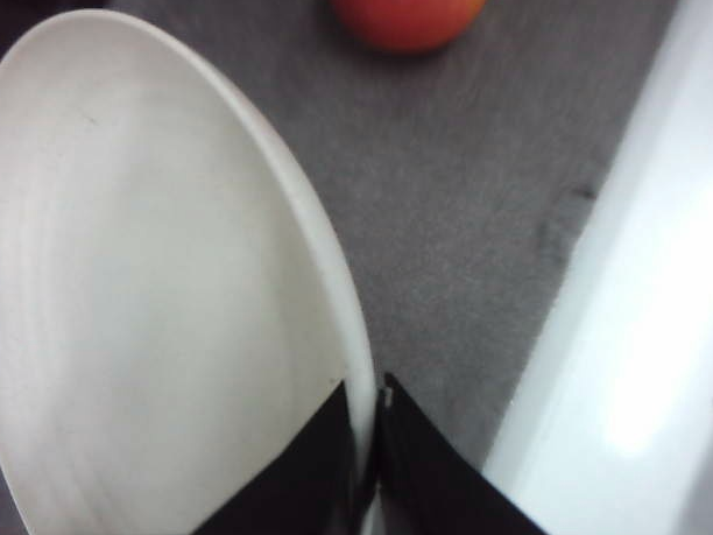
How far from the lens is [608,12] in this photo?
0.865 ft

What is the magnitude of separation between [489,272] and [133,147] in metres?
0.172

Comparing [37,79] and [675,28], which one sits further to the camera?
[675,28]

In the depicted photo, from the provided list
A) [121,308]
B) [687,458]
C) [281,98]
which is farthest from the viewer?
[281,98]

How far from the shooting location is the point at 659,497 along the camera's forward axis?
0.785 ft

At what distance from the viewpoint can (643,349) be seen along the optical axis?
0.248 m

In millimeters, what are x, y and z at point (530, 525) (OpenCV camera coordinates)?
(23, 34, 71)

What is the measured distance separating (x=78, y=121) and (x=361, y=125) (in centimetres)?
14.5

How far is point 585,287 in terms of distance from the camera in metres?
0.256

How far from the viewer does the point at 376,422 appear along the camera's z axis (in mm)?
107

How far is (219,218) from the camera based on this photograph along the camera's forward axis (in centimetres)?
14.9

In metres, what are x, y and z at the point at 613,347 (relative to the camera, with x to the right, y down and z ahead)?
(0.122, 0.038, 0.251)

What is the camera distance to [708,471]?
0.236m

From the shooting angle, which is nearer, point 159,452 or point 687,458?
point 159,452

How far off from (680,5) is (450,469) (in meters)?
0.278

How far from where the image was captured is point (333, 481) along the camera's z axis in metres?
0.081

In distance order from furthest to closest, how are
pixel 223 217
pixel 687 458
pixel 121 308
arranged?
pixel 687 458 > pixel 121 308 > pixel 223 217

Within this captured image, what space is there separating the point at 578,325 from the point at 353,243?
0.390ft

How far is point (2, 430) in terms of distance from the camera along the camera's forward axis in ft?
0.740

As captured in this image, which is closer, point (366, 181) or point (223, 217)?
point (223, 217)

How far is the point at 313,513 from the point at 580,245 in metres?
0.222

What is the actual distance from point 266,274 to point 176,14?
0.784 ft

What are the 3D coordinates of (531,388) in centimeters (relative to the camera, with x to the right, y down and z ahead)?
(8.5, 5.9, 25.7)
